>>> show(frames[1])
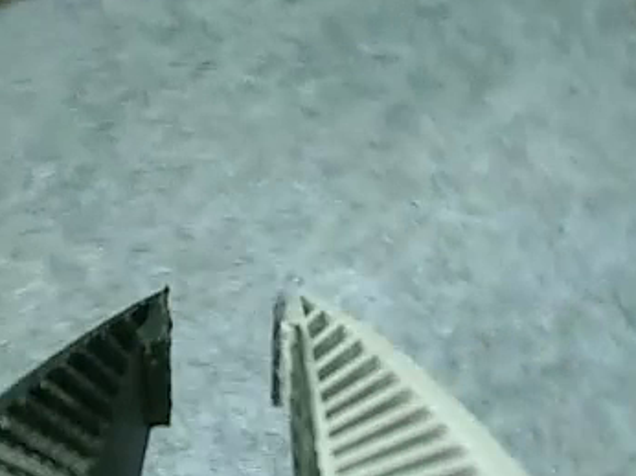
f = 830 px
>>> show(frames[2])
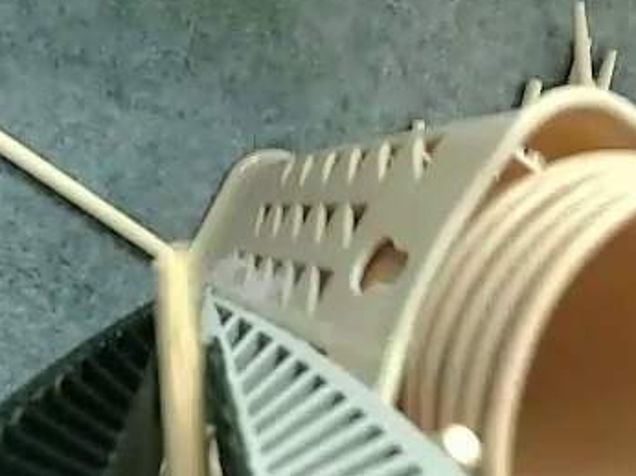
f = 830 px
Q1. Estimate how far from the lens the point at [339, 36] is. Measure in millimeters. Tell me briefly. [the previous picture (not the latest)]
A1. Somewhere near 231 millimeters.

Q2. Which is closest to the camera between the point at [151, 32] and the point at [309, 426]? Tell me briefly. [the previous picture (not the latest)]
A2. Looks like the point at [309, 426].

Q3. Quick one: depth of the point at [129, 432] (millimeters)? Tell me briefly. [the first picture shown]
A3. 109 millimeters.

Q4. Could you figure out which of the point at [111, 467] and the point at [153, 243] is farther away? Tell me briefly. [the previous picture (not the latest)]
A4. Looks like the point at [153, 243].

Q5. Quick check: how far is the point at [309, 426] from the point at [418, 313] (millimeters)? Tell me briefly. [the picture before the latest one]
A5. The distance is about 154 millimeters.

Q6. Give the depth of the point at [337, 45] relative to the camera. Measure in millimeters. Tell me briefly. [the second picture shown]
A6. Somewhere near 295 millimeters.

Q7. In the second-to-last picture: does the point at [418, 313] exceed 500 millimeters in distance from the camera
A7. No.

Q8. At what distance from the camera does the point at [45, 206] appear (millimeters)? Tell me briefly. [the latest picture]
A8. 257 millimeters from the camera.

